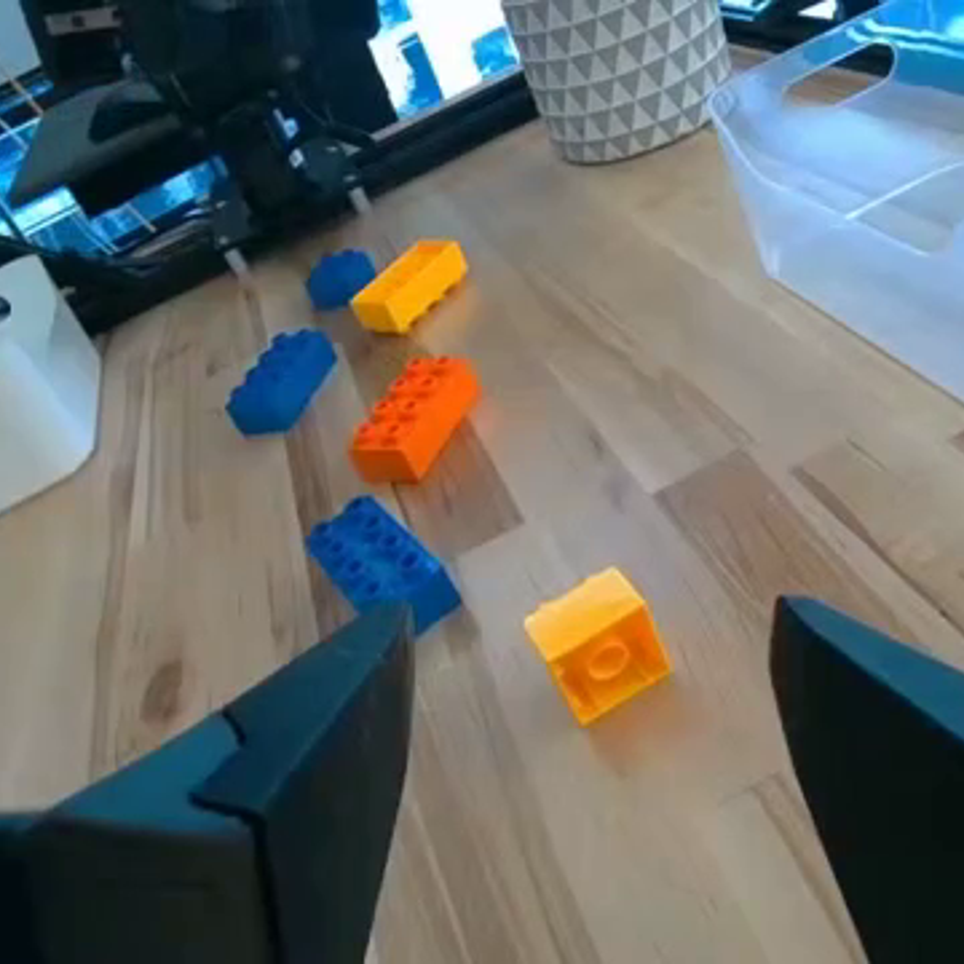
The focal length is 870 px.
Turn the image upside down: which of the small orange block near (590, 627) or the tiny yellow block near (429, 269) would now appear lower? The tiny yellow block
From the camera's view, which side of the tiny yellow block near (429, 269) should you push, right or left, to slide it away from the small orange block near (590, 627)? Right
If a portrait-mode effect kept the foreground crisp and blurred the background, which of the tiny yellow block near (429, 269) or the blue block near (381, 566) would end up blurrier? The tiny yellow block
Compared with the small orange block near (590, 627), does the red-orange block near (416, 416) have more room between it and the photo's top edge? No
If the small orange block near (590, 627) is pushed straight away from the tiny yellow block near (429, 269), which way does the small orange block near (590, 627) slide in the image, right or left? Right
